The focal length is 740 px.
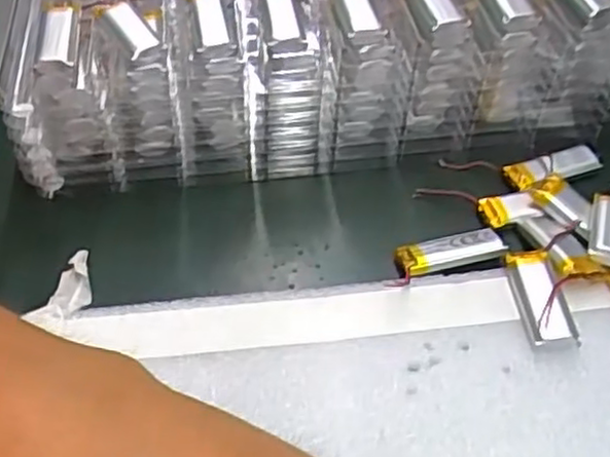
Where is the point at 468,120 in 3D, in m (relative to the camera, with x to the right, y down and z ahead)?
(0.071, -0.047, 0.323)

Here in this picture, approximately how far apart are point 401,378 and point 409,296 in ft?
0.117

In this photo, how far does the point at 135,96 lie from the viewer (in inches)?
11.53

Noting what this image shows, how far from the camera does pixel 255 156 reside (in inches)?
12.59

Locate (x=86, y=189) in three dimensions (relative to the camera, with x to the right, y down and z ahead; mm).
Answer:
(-96, -17, 319)

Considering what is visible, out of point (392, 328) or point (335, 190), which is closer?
point (392, 328)

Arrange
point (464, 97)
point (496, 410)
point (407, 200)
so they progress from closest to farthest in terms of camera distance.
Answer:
point (496, 410) < point (464, 97) < point (407, 200)

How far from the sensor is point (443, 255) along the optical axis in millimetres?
289

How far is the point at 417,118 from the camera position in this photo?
321mm

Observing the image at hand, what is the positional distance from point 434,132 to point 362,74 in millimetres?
46

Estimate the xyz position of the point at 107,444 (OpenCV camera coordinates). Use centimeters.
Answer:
(-3.6, 4.0, 13.3)

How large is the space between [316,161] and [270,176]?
2.2 centimetres

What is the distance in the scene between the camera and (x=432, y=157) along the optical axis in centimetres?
33.4

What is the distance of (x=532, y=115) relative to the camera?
326 millimetres

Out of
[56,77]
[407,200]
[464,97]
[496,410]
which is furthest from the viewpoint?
[407,200]

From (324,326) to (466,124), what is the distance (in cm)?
11.9

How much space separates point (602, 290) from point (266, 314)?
0.403ft

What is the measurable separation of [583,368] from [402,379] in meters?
0.062

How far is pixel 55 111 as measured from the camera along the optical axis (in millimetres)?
294

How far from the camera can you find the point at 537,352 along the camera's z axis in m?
0.258

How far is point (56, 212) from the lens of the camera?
320 millimetres

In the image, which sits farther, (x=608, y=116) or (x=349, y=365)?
(x=608, y=116)

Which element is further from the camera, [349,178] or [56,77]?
[349,178]
